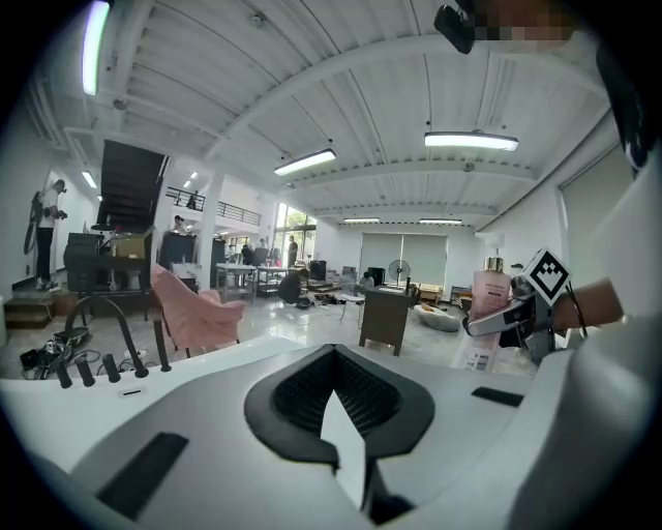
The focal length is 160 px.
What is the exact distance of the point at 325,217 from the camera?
5.39 m

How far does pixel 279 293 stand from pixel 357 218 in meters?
3.33

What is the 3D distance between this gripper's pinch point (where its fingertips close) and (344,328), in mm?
2617

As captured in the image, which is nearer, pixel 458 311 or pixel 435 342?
pixel 435 342

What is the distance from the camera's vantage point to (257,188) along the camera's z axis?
3392 mm

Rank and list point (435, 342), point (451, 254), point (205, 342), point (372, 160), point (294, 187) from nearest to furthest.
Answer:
point (205, 342) → point (435, 342) → point (372, 160) → point (294, 187) → point (451, 254)

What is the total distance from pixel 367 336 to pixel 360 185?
3318 mm

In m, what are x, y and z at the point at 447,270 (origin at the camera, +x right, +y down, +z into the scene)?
(3.959, 0.157, 4.613)

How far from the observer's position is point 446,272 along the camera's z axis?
462.9 centimetres

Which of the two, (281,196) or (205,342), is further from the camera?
(281,196)

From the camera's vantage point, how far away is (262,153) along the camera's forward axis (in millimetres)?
2417

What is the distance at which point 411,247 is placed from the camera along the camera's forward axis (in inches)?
197.01

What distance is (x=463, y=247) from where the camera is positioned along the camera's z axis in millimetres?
4315

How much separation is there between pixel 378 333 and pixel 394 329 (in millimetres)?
198

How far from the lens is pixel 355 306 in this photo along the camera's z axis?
399.1cm

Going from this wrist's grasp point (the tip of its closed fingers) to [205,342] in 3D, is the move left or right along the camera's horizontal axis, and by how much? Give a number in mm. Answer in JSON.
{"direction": "left", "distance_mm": 999}

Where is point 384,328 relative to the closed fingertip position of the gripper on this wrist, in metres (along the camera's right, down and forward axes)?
(0.580, 0.650, 1.516)

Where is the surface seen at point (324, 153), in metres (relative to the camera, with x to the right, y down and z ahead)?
(-0.113, -1.666, 2.004)

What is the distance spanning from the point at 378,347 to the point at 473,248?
16.449 feet

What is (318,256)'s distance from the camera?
231.54 inches

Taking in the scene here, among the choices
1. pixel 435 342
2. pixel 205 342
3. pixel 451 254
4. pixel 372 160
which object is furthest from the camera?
pixel 451 254

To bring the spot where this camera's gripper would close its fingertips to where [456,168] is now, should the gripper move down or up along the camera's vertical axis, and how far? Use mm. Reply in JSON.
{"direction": "up", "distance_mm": 1693}

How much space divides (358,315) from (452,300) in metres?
3.78

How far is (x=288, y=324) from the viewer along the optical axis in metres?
2.45

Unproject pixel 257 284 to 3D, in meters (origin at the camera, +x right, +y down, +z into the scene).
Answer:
(-1.957, 0.473, 3.817)

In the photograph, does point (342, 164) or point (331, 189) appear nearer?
point (342, 164)

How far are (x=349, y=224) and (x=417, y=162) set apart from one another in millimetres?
3359
